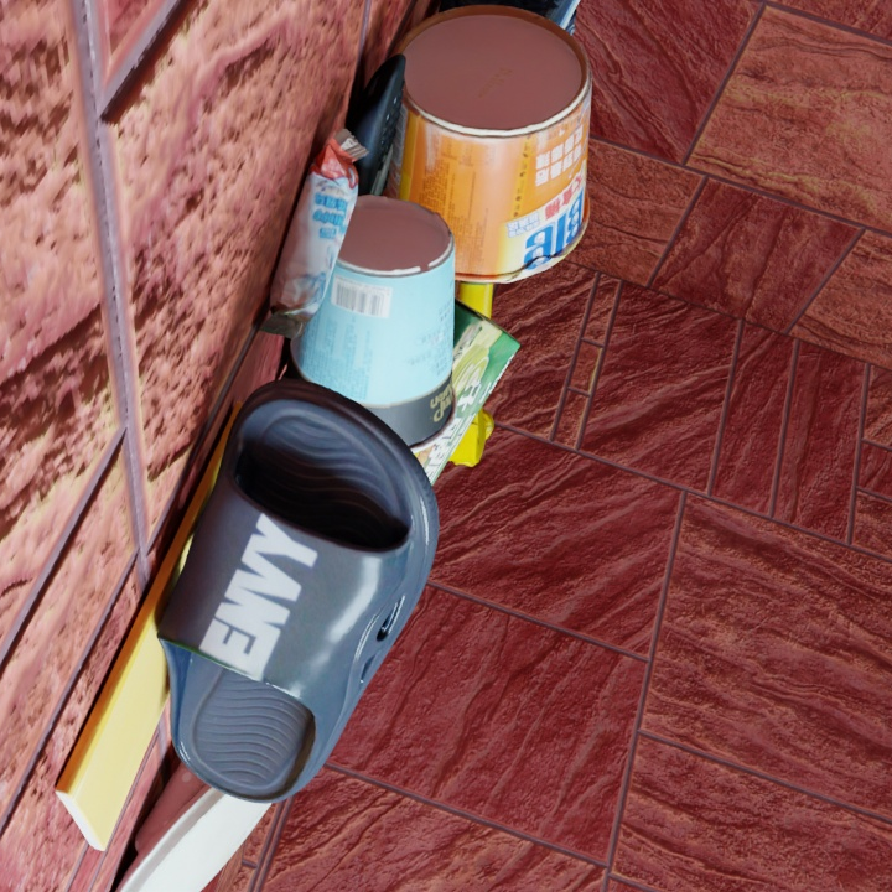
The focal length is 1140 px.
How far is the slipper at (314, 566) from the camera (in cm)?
54.0
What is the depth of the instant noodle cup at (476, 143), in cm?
71.8
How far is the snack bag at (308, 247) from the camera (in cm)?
56.4
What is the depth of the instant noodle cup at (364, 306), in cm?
64.8
